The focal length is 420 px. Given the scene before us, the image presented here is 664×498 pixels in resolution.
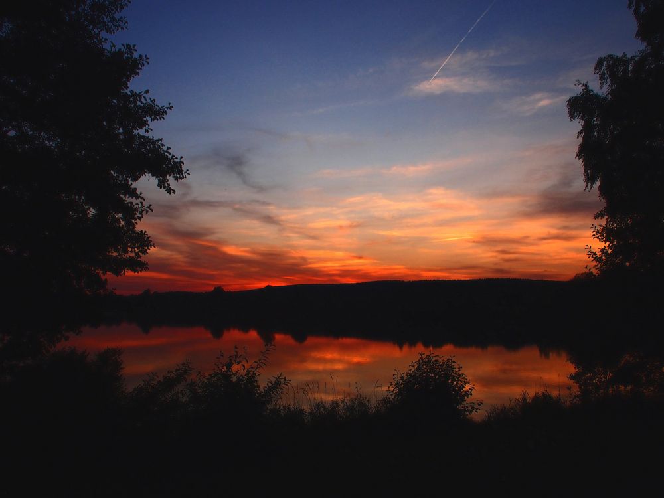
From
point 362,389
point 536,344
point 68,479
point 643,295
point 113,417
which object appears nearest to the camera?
point 68,479

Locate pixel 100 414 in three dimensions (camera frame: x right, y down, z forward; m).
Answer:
(-6.47, 4.61, 11.76)

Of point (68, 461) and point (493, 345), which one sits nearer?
point (68, 461)

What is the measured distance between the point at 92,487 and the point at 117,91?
8.69 metres

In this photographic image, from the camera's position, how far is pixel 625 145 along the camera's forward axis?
14125mm

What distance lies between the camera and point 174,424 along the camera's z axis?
1116 centimetres

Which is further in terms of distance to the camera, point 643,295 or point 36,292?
point 643,295

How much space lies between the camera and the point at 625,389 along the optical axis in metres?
15.2

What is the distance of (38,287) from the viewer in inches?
367

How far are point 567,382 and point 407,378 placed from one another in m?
17.9

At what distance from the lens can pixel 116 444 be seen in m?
10.1

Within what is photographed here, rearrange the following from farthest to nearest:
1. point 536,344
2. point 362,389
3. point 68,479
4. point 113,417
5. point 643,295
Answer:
point 536,344 > point 362,389 > point 643,295 > point 113,417 > point 68,479

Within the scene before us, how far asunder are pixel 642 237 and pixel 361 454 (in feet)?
38.8

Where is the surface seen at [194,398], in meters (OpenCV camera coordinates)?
(-3.64, 3.98, 11.17)

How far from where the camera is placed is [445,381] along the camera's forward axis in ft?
40.2

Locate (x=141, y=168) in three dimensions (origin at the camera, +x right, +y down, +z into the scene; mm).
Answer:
(-4801, -2036, 10617)

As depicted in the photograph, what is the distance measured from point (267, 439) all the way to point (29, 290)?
6233 mm

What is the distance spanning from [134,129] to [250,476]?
8846 millimetres

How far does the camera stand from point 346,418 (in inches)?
477

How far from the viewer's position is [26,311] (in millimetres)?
9258

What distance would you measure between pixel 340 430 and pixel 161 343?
45.1m

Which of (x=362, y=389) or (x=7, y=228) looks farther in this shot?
(x=362, y=389)

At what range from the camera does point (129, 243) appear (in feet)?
38.4
